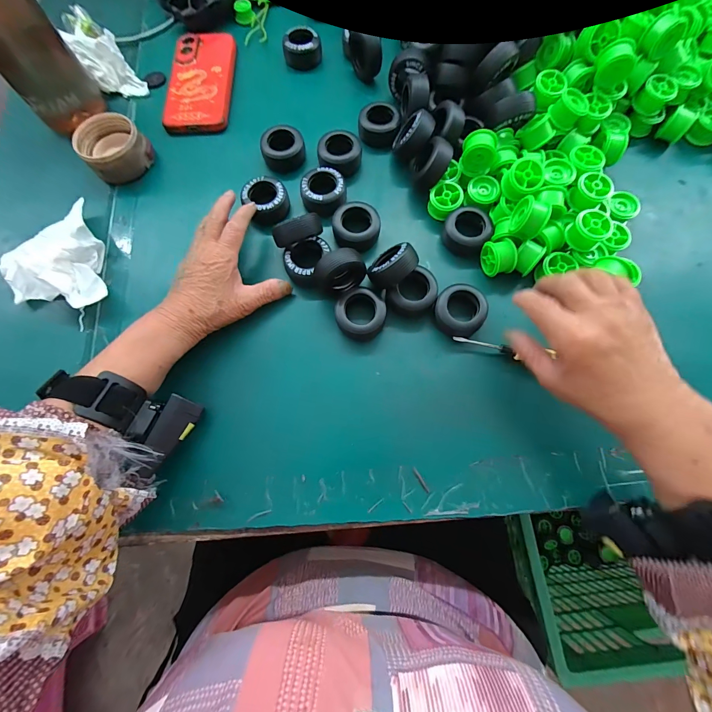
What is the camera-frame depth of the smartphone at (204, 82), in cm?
41.5
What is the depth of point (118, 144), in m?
0.350
